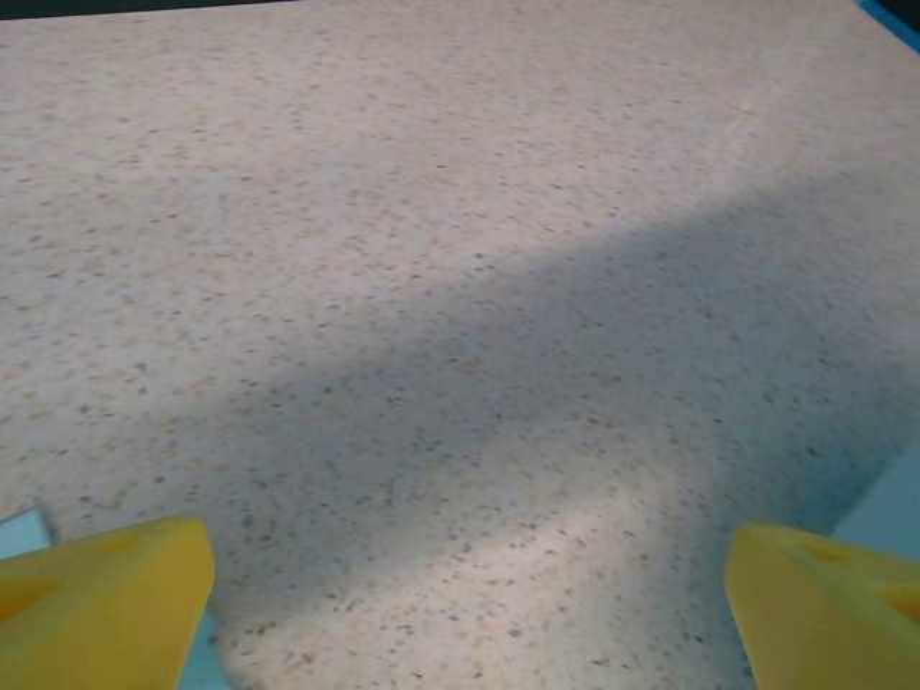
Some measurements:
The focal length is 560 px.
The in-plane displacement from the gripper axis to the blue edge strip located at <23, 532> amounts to 0.160 meters to the left and 0.079 meters down.
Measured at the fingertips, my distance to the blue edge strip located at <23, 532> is 0.194 meters.
